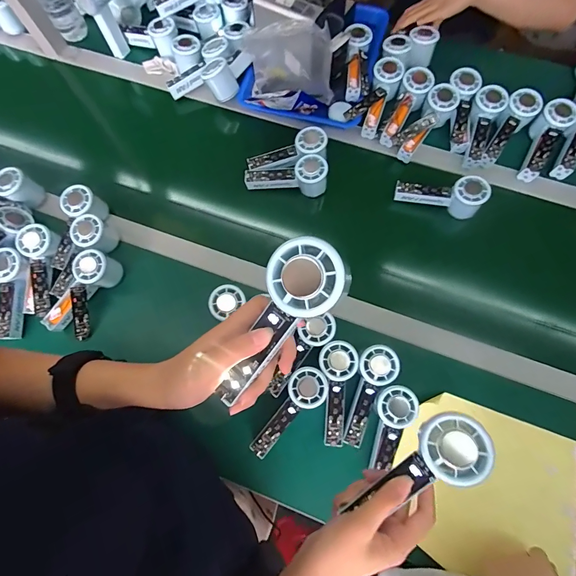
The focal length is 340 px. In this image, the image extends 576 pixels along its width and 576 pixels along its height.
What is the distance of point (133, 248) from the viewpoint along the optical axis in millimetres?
635

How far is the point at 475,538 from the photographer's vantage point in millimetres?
477

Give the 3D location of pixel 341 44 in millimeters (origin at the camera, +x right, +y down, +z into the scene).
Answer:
(102, -464, 650)

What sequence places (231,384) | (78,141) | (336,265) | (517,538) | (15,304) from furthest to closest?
(78,141), (15,304), (517,538), (231,384), (336,265)

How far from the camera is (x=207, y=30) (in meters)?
0.716

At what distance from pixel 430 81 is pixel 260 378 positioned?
649 mm

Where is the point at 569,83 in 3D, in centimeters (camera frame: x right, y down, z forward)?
(59.1, -42.9, 71.7)

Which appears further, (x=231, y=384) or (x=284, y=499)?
(x=284, y=499)

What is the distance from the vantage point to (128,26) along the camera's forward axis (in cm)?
75.2

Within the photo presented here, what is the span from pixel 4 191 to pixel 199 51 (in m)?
0.449

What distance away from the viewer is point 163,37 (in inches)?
27.83

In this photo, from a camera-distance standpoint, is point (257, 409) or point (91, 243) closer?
point (257, 409)

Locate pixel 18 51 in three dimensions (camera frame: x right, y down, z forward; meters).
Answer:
(-0.632, -0.554, 0.802)

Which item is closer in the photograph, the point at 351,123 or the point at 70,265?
the point at 70,265

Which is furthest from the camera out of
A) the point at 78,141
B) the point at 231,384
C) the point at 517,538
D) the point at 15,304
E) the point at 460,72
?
the point at 78,141

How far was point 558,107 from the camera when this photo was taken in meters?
0.617

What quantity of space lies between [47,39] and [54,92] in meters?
0.700

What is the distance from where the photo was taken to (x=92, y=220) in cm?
58.2

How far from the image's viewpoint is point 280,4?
1.931 ft

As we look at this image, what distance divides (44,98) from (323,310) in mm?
1652

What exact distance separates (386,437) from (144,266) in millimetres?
503

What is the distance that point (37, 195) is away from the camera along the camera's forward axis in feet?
2.112

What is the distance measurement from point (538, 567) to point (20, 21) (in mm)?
1316
